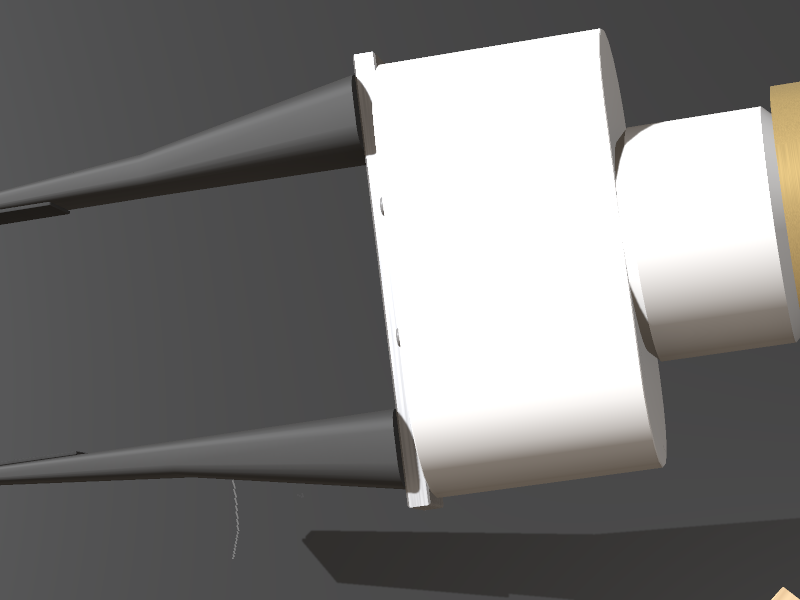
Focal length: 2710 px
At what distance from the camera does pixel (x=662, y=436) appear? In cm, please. 70.1 centimetres
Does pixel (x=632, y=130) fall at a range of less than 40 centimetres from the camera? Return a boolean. false
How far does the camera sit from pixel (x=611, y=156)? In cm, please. 67.8 centimetres
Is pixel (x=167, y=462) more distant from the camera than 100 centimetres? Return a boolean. false
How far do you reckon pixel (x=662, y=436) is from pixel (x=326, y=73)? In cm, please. 24.9 centimetres
